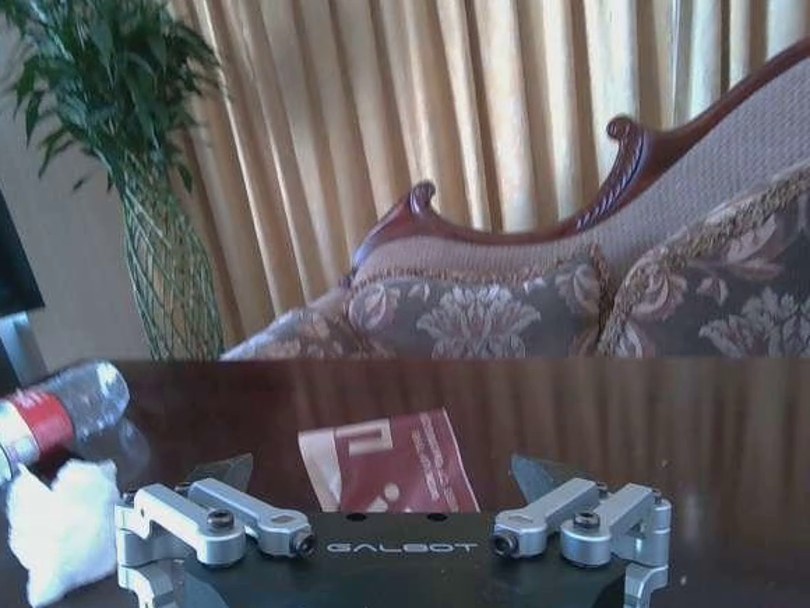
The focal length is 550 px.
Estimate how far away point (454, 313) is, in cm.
144.9
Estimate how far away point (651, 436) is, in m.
0.32
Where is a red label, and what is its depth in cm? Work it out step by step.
Position in the image: (42, 411)
Endpoints: (29, 390), (58, 444)
Span in pixels = √((58 - 29)² + (444 - 390)²) = 61 px
Real span ≈ 5.2 cm
Depth = focal length × real span / span in pixels = 550 × 5.2 / 61 = 46.9 cm
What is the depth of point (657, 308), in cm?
119.1
